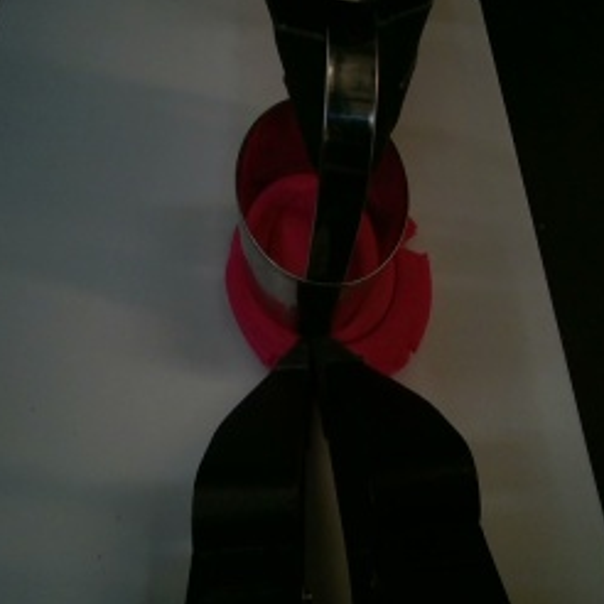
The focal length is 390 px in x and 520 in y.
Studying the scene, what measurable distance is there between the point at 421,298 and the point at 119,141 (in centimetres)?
13.7

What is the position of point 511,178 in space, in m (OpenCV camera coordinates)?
(0.101, -0.045, 0.182)

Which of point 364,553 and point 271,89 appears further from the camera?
point 271,89

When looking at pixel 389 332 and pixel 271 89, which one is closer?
pixel 389 332

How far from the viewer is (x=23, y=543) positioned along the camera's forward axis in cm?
12.2

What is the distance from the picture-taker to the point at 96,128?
0.17 metres

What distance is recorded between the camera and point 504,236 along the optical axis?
0.17m

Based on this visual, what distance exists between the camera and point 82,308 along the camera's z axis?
0.475 ft

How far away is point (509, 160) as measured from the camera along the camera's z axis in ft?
0.61

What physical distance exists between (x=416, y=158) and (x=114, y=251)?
13.6 cm

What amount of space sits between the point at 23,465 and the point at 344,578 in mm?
112

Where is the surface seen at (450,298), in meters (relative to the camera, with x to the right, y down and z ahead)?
(0.063, -0.001, 0.161)

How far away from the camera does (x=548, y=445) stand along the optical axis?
0.486 ft

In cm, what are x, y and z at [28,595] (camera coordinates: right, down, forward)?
(-8.5, 6.8, 11.8)

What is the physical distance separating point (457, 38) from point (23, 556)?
0.25 metres

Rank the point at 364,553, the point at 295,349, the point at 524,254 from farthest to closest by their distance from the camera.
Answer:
the point at 524,254, the point at 295,349, the point at 364,553

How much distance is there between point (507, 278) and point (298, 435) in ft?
0.41

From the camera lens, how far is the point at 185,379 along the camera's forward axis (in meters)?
0.14

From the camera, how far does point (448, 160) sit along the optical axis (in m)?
0.18

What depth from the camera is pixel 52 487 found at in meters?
0.13

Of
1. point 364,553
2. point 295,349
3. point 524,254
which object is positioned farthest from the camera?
point 524,254

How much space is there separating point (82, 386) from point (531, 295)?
183 millimetres
